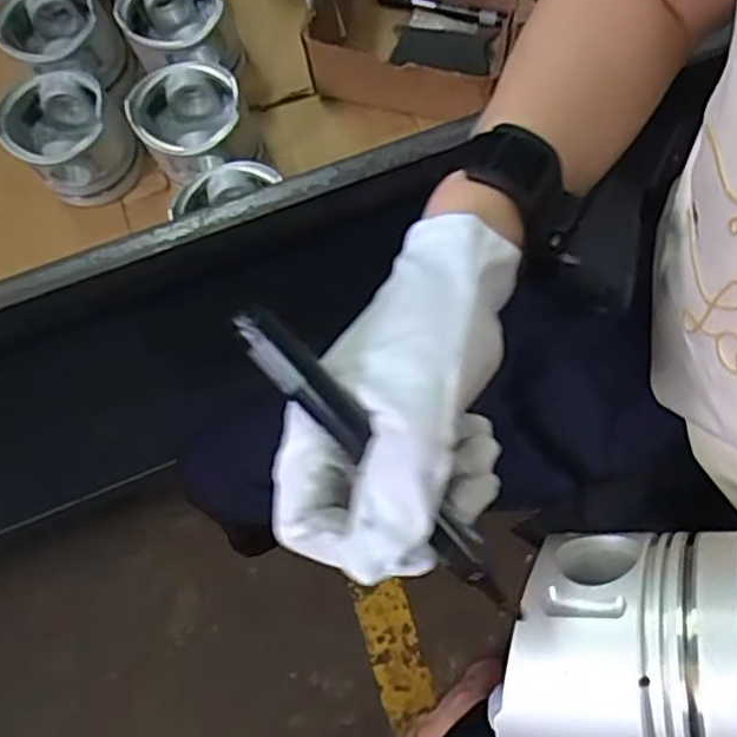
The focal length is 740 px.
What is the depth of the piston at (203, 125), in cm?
73.9
